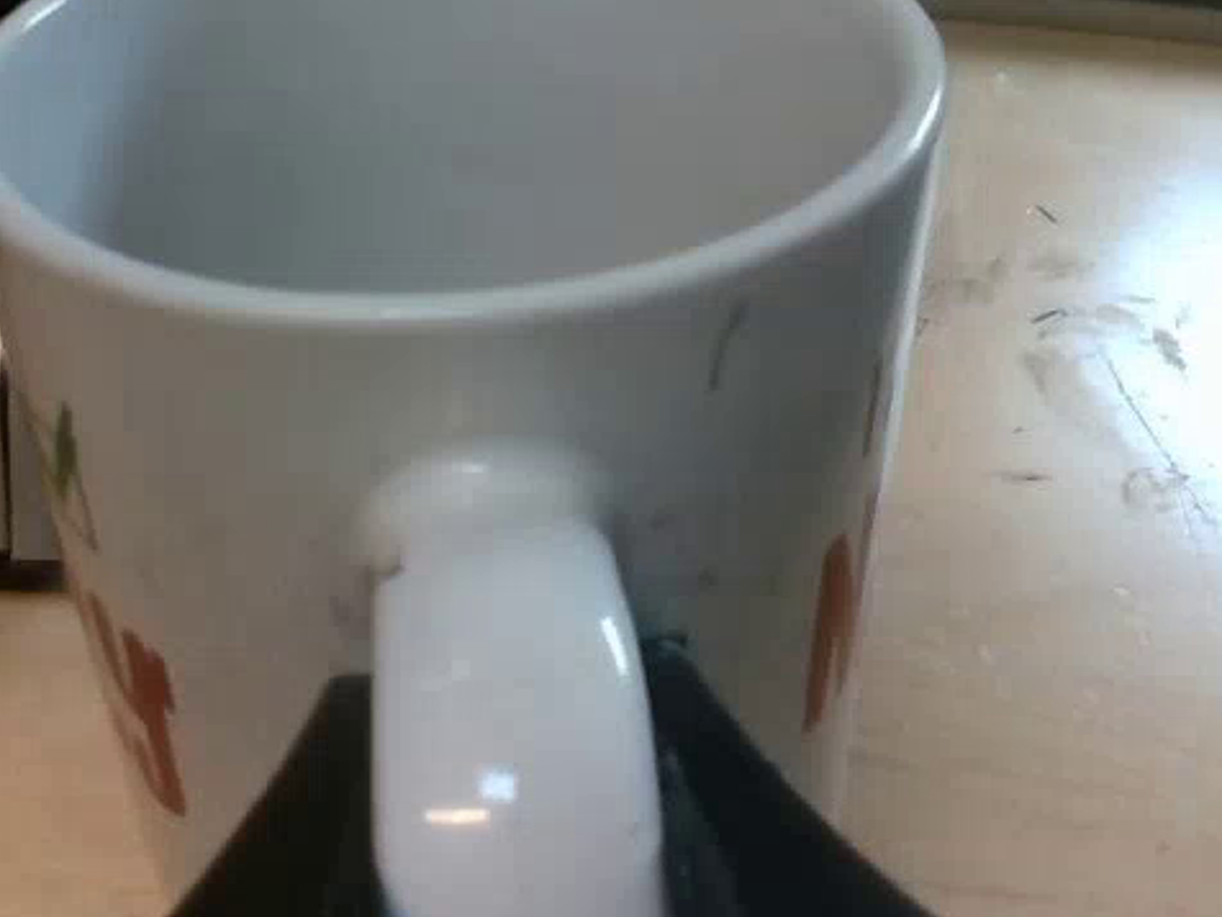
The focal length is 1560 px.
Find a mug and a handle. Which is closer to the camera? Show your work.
Mug: at (453, 211), depth ≈ 17.4 cm
Handle: at (504, 751), depth ≈ 8.5 cm
Compare the depths: 8.5 < 17.4
Closer to the camera: handle
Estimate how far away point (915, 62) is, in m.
0.13
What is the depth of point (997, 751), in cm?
27.8
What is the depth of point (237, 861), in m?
0.08
